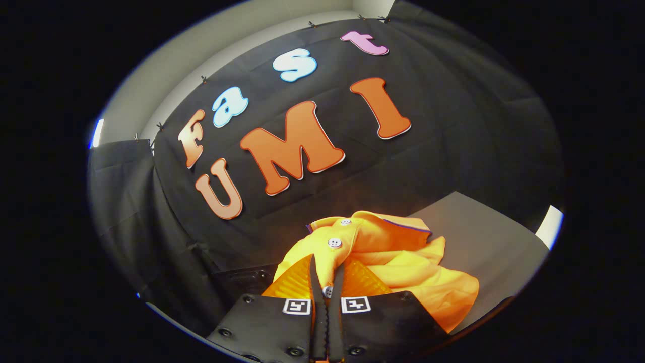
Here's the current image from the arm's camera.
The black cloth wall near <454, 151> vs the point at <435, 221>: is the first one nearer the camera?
no
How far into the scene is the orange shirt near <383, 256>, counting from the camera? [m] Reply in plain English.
The camera is separated from the orange shirt near <383, 256> by 0.135 m.
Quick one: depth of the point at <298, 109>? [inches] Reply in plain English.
The distance between the lens and the point at <298, 109> is 23.8 in.
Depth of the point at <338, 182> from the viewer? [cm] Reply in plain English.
The depth of the point at <338, 182> is 63.3 cm.
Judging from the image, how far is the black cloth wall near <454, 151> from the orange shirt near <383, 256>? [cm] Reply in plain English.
The estimated distance from the orange shirt near <383, 256> to the black cloth wall near <454, 151> is 69.7 cm.
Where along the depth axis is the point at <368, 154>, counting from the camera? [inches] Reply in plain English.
The point at <368, 154> has a depth from the camera of 23.7 in.
